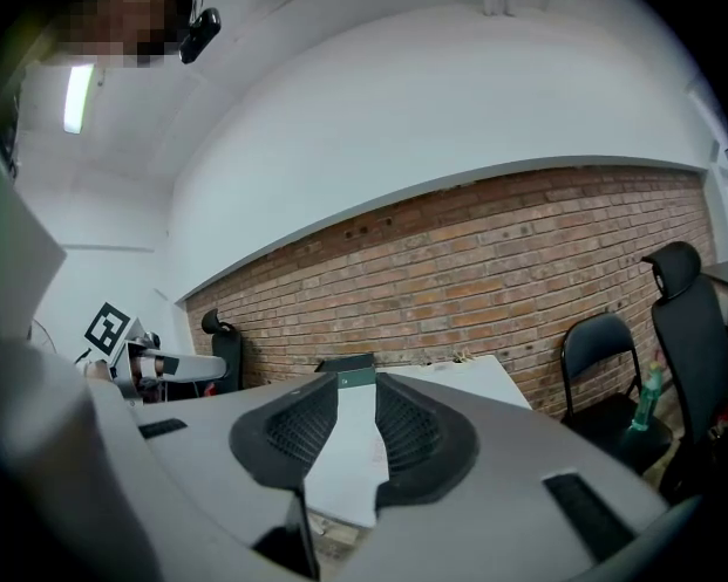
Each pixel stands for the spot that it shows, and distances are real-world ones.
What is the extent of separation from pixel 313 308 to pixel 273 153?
34.18 inches

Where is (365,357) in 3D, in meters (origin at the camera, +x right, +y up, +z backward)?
(0.006, -0.293, -0.753)

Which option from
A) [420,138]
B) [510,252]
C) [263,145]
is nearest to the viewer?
[420,138]

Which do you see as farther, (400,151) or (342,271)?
(342,271)

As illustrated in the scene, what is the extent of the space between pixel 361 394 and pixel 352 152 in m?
0.94

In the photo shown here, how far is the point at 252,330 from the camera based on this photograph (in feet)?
3.67

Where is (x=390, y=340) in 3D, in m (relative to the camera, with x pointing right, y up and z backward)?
(0.119, -0.218, -0.767)

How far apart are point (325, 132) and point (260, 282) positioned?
0.94 metres

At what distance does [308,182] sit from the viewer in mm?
688

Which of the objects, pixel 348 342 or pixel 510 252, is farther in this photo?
pixel 348 342

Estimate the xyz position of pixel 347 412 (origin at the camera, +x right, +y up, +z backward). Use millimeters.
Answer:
(-51, -388, -502)

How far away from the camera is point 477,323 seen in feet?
2.09

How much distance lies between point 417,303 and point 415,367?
266mm

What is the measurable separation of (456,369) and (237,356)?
122.3 centimetres

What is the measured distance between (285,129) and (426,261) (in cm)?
101.1

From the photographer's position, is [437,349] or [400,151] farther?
[437,349]

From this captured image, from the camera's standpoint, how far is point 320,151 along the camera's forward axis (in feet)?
2.14

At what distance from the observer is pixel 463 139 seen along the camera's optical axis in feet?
1.54

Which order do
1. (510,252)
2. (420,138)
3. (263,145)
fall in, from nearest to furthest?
(420,138), (510,252), (263,145)

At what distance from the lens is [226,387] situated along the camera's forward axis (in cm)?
99.7

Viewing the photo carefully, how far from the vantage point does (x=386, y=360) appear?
2.554 ft

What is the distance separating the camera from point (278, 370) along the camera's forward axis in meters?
1.04

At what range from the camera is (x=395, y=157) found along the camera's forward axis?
0.56m
